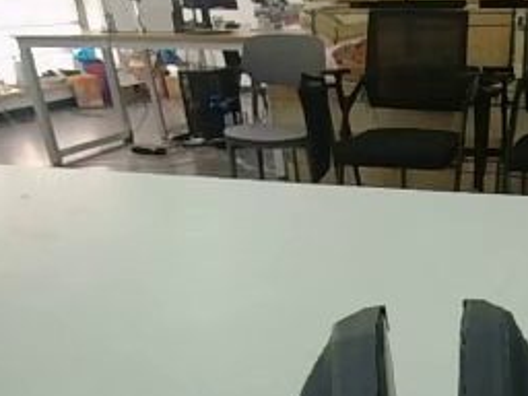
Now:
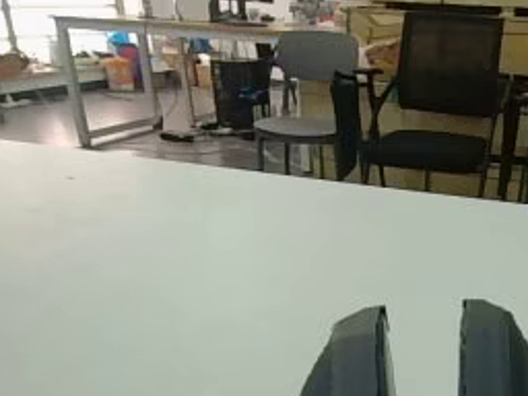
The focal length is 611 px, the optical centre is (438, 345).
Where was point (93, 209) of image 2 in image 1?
[54, 227]
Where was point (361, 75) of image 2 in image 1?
[329, 76]
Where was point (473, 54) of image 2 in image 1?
[440, 48]
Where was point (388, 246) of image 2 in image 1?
[355, 245]
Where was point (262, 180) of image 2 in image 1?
[236, 187]
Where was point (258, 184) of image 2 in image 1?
[233, 191]
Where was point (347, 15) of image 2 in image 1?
[312, 17]
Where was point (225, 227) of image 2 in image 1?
[189, 237]
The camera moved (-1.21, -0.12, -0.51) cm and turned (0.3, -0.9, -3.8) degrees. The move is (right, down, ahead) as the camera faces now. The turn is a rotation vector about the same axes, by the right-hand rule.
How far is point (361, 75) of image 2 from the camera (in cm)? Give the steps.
In image 1: (329, 76)
Lens distortion: small
Without the rotation = (329, 76) rotated by (-0.3, 0.9, 3.8) degrees = (357, 74)
Shift in x = 357 - 361 = -4 px, too small to triangulate
Estimated depth ≈ 244.2 cm
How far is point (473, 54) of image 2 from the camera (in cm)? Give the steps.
In image 1: (440, 48)
Lens distortion: small
Without the rotation = (440, 48) rotated by (-0.3, 0.9, 3.8) degrees = (469, 53)
Shift in x = 469 - 473 = -4 px, too small to triangulate
Estimated depth ≈ 245.0 cm
